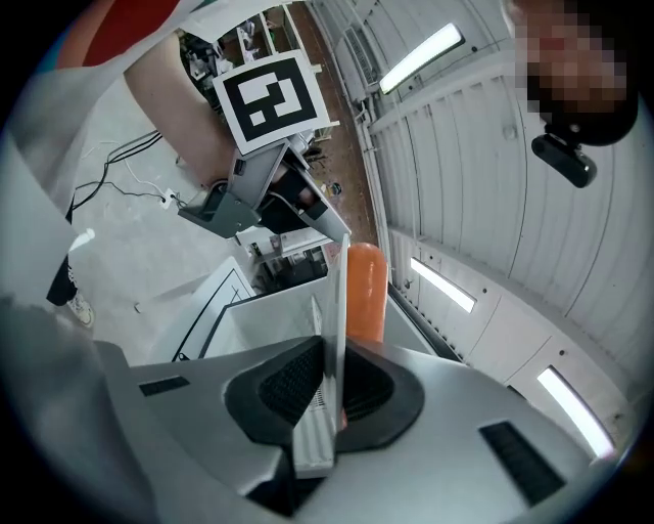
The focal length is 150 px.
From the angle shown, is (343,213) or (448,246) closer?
(448,246)

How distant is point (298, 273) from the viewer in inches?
96.14

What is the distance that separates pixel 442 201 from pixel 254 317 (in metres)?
2.30

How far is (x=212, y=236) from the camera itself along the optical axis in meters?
1.59

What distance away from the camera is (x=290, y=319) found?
15.69 inches

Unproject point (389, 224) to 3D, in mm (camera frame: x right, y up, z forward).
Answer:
(1306, 783, 3103)

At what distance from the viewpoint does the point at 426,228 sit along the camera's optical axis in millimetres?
2158

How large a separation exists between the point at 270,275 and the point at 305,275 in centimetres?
101.4

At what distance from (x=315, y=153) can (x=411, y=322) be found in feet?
8.41

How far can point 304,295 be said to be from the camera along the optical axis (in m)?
0.40

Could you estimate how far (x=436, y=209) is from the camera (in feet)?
5.94

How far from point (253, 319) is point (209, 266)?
1488 mm

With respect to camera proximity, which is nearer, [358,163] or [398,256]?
[358,163]

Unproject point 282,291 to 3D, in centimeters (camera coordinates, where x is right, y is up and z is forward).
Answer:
(-11.8, -7.6, 38.7)

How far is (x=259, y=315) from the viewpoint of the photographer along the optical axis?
386 millimetres

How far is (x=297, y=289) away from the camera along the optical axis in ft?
1.28

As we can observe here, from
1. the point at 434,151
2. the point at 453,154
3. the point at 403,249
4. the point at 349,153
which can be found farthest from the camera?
the point at 403,249

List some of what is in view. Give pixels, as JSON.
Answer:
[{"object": "orange food", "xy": [367, 292]}, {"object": "plate", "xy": [336, 298]}]
